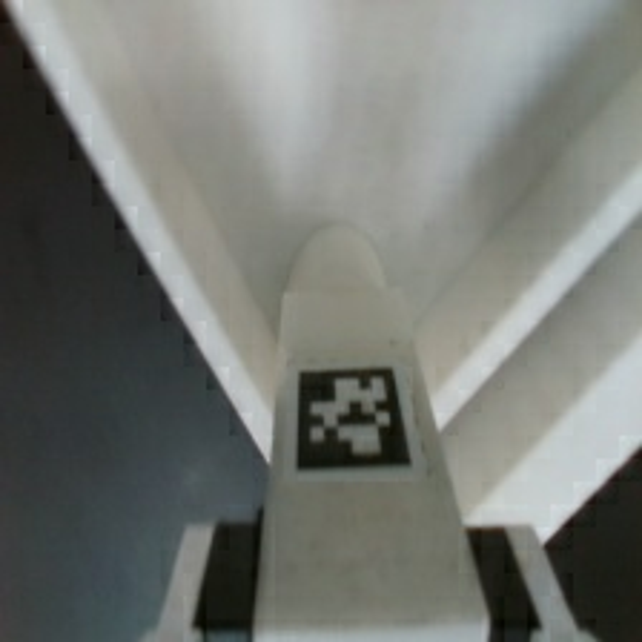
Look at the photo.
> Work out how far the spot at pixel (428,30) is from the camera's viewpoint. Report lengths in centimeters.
12.9 centimeters
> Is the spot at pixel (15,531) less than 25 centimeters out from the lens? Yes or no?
Yes
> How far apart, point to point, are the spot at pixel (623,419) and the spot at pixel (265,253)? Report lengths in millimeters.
110 millimeters
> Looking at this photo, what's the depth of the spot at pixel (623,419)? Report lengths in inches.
5.2 inches
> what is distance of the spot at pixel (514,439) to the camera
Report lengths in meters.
0.140 meters
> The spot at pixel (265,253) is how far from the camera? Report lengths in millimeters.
142 millimeters
